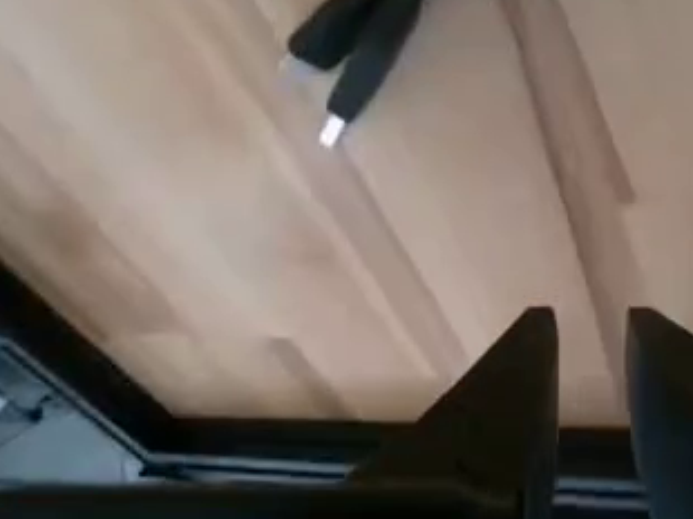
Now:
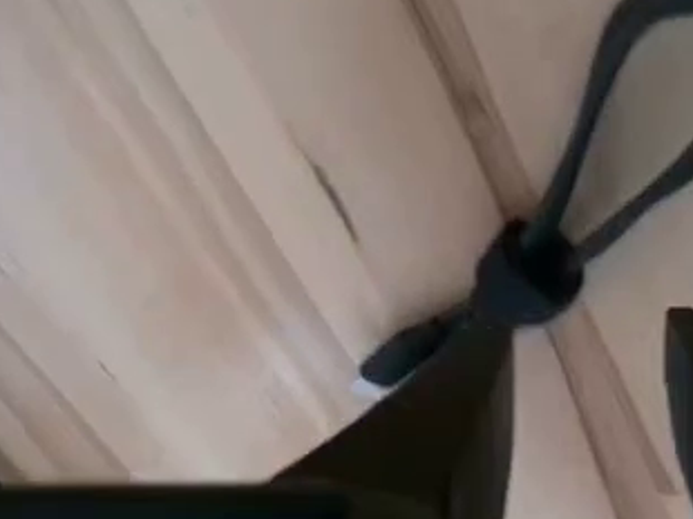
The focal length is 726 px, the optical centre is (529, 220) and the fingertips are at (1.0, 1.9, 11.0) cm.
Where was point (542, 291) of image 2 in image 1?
out of view
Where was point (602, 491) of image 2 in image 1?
[559, 205]
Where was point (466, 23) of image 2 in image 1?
out of view
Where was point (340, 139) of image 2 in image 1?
out of view
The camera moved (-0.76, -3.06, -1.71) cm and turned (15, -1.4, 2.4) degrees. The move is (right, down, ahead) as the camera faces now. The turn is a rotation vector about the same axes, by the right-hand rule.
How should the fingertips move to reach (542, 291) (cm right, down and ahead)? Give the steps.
In image 1: out of view, so can't triangulate
Depth by eye: about 15.1 cm
Right of the camera = (x - centre x) * depth / focal length = (542 - 529) * 15.1 / 726 = 0.3 cm
Down from the camera = (y - centre y) * depth / focal length = (291 - 220) * 15.1 / 726 = 1.5 cm
From the fingertips = (right, down, depth) - fingertips = (0.3, 1.5, 15.1) - (1.0, 1.9, 11.0) = (-0.7, -0.4, 4.1) cm
Is that point where the fingertips would close? no
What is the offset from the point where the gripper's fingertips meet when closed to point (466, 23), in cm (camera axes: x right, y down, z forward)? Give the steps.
In image 1: out of view, so can't triangulate
Depth by eye: about 13.6 cm
Right of the camera = (x - centre x) * depth / focal length = (466 - 529) * 13.6 / 726 = -1.2 cm
Down from the camera = (y - centre y) * depth / focal length = (23 - 220) * 13.6 / 726 = -3.7 cm
From the fingertips = (right, down, depth) - fingertips = (-1.2, -3.7, 13.6) - (1.0, 1.9, 11.0) = (-2.2, -5.6, 2.6) cm
Is that point where the fingertips would close? no
